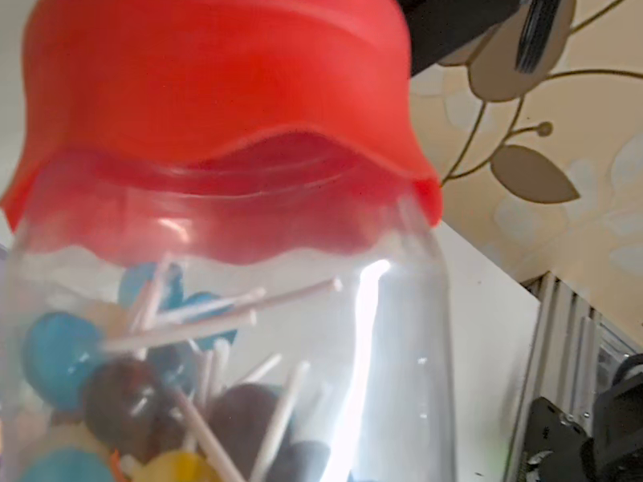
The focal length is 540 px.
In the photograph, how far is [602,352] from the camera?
28.63 inches

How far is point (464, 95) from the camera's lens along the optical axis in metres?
0.706

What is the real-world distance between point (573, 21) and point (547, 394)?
0.369 meters

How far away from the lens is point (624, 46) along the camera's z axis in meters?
0.628

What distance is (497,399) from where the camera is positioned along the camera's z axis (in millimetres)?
581

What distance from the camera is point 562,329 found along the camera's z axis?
2.330 ft

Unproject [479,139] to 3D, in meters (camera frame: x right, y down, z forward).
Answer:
(0.189, -0.111, 0.723)

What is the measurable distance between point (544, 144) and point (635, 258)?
7.06 inches

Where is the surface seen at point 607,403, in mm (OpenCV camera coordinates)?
(237, 131, 476)

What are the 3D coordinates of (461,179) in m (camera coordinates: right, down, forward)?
(0.176, -0.069, 0.755)

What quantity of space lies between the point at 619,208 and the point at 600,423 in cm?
31.3

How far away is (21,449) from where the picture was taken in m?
0.069

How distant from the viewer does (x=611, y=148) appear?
2.221 feet

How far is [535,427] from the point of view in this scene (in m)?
0.573

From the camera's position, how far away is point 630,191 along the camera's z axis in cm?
69.1
